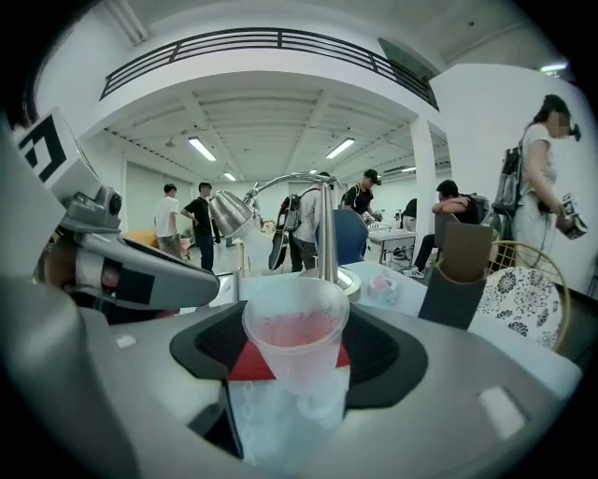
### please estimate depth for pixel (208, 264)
About 206.1 cm from the camera.

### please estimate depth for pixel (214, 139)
About 236.0 cm from the camera.

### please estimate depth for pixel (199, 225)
About 194.7 cm from the camera.

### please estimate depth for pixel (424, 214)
About 160.7 cm from the camera.

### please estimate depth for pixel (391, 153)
About 331.7 cm from the camera.

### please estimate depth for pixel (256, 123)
About 221.3 cm from the camera.

